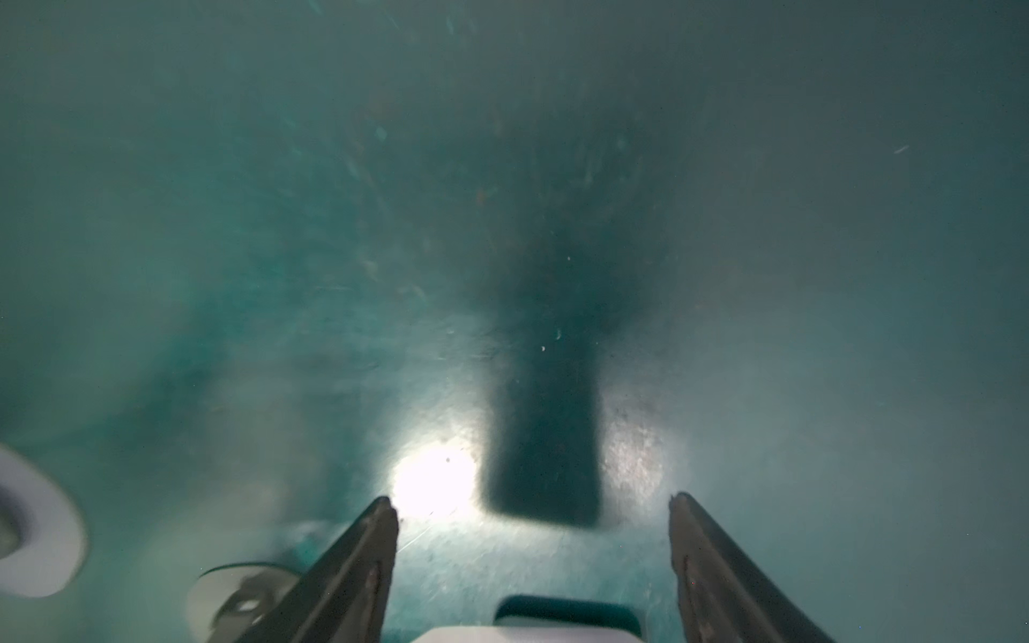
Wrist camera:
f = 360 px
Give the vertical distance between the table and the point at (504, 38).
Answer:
Its height is 0 millimeters.
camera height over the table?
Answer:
It's 130 millimeters up.
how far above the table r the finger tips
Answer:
The tips are 51 millimeters up.
